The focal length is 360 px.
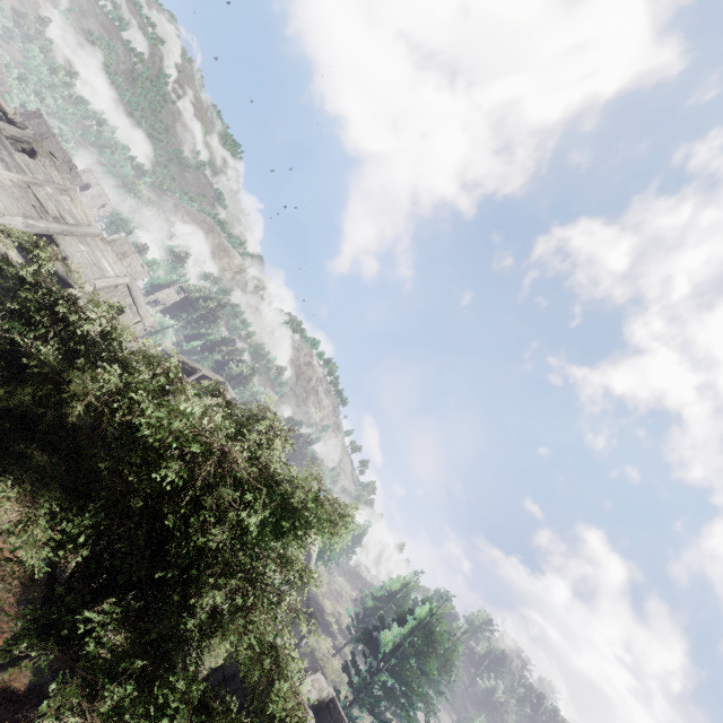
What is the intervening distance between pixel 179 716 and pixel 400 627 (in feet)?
70.9

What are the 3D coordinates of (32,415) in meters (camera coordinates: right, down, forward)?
(-6.90, 1.12, 7.57)

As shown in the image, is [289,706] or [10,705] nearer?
[289,706]

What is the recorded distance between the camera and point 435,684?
27953 mm

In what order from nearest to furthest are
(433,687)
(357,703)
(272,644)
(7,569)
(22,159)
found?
(272,644) → (7,569) → (22,159) → (357,703) → (433,687)

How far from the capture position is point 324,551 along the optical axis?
35250 millimetres

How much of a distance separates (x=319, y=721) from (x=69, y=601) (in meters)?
12.3

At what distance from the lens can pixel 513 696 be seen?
7100 cm

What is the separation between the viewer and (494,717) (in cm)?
6806

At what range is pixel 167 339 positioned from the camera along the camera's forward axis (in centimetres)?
6681

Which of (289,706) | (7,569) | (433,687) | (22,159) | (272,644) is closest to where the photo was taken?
(289,706)

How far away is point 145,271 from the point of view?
4641cm

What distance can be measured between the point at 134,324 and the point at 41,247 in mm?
11564

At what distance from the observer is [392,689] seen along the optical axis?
21.3 meters

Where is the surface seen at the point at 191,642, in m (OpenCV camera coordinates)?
(-3.24, 5.35, 6.89)

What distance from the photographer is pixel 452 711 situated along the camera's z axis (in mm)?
71188

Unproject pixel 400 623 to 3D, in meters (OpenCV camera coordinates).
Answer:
(2.62, 17.61, 24.34)

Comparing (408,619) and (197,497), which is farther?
(408,619)

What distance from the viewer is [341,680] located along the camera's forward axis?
34906 millimetres

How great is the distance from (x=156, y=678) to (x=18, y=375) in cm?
649

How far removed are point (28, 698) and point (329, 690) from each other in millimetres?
9756

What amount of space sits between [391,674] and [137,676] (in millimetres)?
22689
